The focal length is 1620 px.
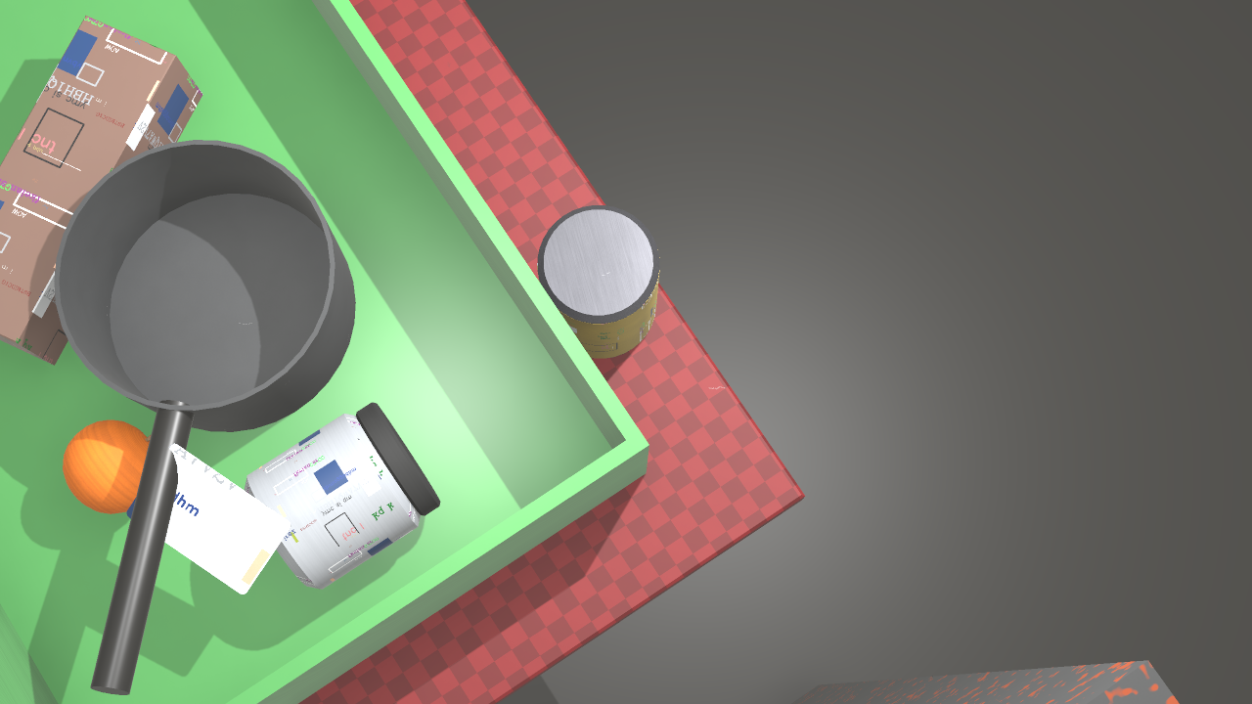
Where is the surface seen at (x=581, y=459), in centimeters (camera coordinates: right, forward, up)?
(-2.9, 105.2, -7.0)

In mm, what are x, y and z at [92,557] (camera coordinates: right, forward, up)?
(-343, 1038, -132)

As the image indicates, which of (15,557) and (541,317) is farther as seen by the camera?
(15,557)

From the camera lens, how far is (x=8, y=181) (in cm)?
101.7

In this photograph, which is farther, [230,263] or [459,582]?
[230,263]

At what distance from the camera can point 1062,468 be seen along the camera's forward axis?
1.74 m

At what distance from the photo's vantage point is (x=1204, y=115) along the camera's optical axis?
1829 millimetres

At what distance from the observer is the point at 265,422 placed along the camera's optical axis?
3.441ft

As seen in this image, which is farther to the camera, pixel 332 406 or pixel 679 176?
pixel 679 176

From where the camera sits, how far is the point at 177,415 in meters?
0.96

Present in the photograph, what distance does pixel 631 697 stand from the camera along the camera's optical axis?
1691 millimetres

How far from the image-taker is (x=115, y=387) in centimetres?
96.5

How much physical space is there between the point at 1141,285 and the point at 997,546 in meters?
0.34

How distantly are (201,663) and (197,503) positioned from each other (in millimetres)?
128

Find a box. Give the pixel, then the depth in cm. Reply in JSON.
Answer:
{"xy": [69, 154], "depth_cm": 102.1}

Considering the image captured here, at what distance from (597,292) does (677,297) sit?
0.82 m

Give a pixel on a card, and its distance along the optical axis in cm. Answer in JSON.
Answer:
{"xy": [220, 524], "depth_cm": 95.8}

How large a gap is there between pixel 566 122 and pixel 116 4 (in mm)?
762

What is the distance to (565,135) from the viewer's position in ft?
5.98
